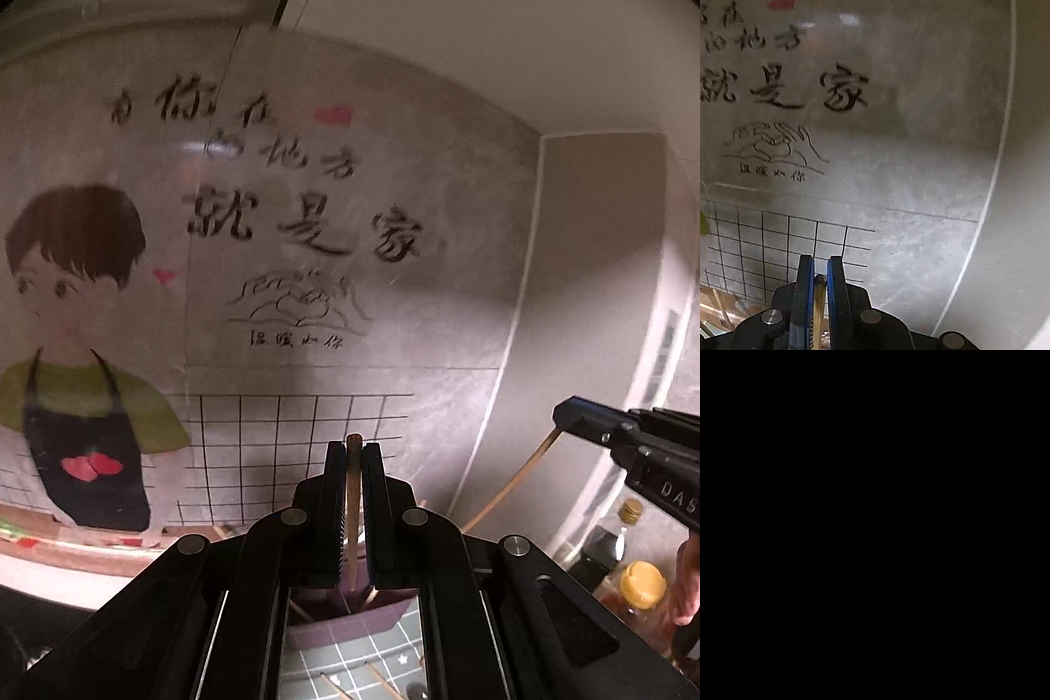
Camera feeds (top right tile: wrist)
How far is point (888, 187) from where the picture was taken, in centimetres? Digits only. 34.1
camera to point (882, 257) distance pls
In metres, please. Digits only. 0.373
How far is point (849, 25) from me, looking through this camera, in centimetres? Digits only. 28.1
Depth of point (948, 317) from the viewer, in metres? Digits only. 0.385
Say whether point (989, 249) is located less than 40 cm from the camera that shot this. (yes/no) Yes.
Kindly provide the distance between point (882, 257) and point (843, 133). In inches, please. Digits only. 7.2
